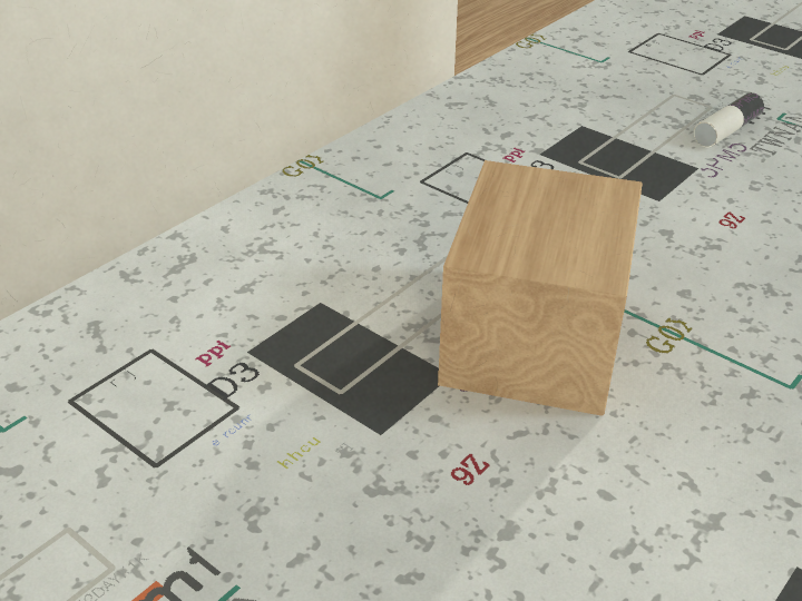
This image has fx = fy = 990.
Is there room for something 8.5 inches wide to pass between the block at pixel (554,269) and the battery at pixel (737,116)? Nope.
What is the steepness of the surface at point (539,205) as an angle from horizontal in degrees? 0
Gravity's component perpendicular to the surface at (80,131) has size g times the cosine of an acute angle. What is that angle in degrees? 90
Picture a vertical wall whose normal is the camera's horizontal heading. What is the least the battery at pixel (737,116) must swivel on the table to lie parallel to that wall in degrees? 45
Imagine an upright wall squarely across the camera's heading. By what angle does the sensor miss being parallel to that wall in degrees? 38
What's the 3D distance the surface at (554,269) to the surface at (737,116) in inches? 9.6
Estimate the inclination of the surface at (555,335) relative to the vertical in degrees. 0
